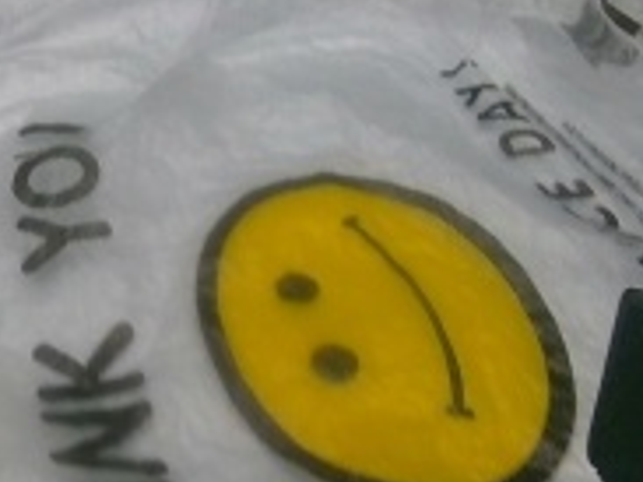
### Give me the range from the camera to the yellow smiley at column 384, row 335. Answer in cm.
20.5 centimeters

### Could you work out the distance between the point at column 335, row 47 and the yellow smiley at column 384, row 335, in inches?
5.5 inches

